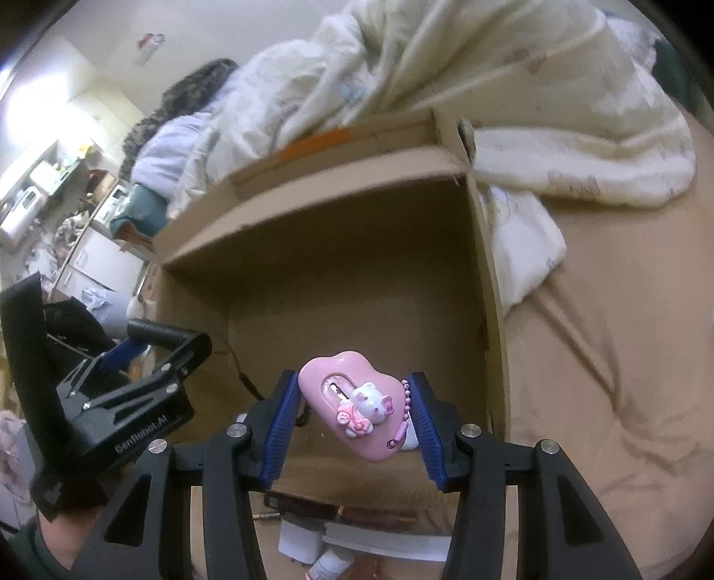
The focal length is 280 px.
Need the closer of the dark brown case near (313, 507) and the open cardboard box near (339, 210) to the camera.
Looks like the open cardboard box.
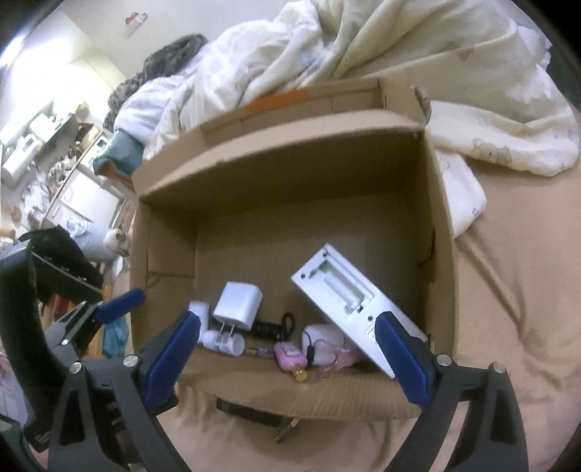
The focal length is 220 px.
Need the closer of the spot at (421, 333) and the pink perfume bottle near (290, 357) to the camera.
Looks like the spot at (421, 333).
